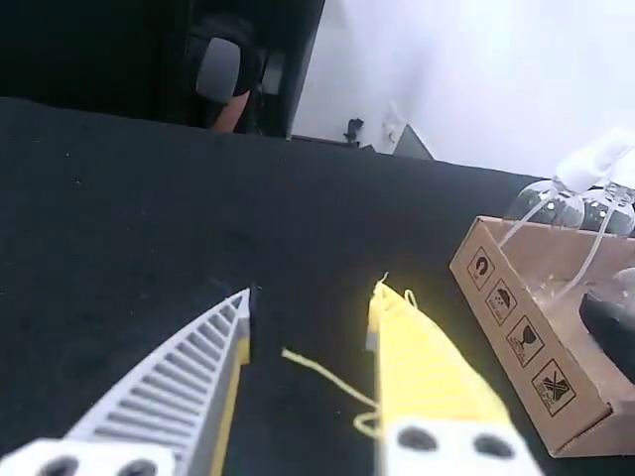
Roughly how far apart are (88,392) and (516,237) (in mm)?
289

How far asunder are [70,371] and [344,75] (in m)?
2.002

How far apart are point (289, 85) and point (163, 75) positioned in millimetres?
1537

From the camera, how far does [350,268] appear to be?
13.76 inches

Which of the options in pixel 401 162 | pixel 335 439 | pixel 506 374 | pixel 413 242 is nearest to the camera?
pixel 335 439

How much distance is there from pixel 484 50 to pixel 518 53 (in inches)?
5.93

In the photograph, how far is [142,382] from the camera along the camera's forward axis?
9.3cm

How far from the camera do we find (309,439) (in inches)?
9.18

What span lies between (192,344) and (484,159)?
1.244 metres

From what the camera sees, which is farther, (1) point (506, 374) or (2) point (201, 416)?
(1) point (506, 374)

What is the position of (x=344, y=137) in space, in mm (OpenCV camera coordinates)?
(190, -472, 2219)

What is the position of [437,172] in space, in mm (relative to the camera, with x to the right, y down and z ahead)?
(150, -70, 518)

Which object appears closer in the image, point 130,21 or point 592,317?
point 592,317

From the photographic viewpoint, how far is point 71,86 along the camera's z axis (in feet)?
2.025

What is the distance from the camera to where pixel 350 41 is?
195.6cm

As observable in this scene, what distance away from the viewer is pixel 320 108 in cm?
217.1

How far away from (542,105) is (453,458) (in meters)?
1.132

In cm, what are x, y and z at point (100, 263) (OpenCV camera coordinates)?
(-13.3, 1.9, 29.2)

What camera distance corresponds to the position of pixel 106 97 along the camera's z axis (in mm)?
642

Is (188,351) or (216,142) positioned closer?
(188,351)

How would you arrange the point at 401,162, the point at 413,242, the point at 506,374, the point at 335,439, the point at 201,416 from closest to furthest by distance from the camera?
the point at 201,416 < the point at 335,439 < the point at 506,374 < the point at 413,242 < the point at 401,162

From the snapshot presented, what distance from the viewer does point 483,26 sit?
4.153ft

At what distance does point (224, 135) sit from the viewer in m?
0.466
